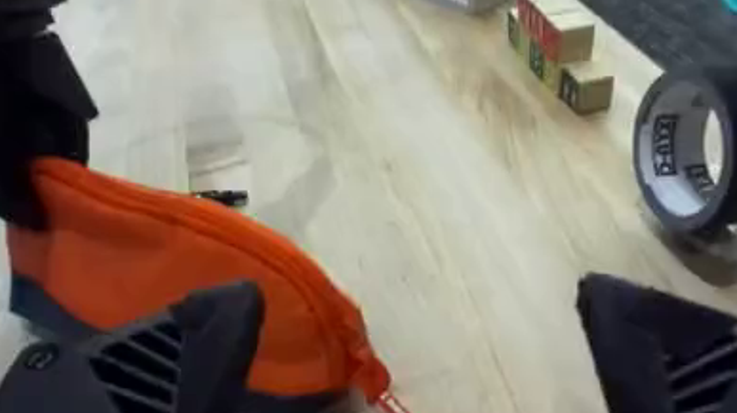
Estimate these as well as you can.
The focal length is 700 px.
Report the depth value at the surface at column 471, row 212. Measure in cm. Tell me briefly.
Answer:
The surface at column 471, row 212 sits about 47.0 centimetres away.
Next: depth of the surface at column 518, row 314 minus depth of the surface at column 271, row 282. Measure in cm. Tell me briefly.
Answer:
My estimate is 7.0 centimetres.
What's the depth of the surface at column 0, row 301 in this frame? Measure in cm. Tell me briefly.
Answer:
45.4 centimetres from the camera.
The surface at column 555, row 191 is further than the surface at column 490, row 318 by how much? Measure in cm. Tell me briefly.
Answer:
About 8.5 centimetres further away.
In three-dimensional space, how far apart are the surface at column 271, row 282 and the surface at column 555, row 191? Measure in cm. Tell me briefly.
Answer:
approx 23.7 centimetres
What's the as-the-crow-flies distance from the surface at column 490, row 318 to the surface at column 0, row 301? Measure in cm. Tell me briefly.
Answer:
Best guess: 30.7 centimetres.
